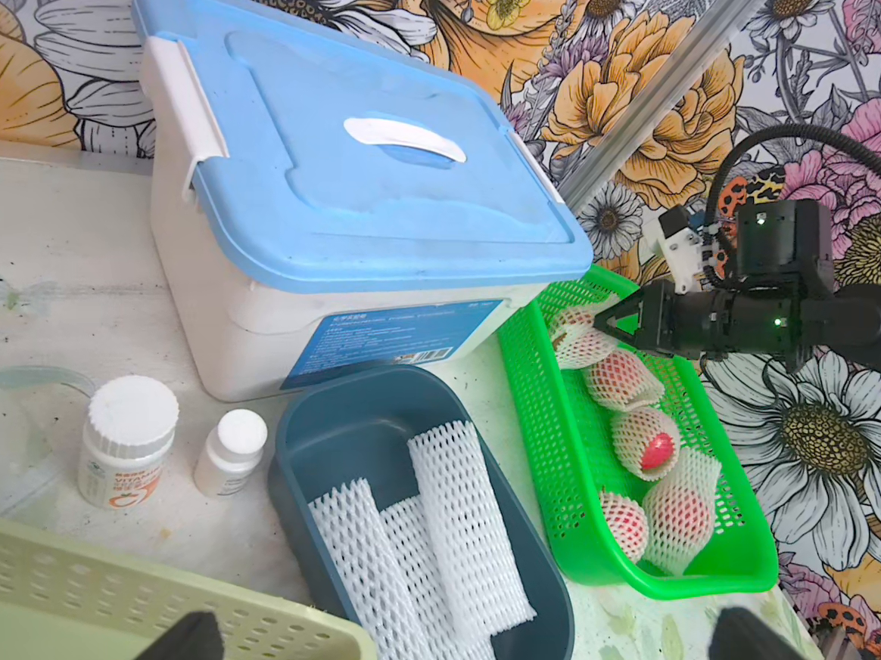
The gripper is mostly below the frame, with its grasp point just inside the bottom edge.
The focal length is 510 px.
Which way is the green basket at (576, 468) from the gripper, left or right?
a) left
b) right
b
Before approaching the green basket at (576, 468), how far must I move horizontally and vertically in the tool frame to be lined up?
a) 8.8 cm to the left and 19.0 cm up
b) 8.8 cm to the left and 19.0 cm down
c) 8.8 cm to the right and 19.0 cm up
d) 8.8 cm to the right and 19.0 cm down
d
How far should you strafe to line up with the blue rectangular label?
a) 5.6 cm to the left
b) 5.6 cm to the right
a
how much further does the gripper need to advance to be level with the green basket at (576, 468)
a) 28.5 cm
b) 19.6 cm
a
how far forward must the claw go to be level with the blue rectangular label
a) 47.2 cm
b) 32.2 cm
b
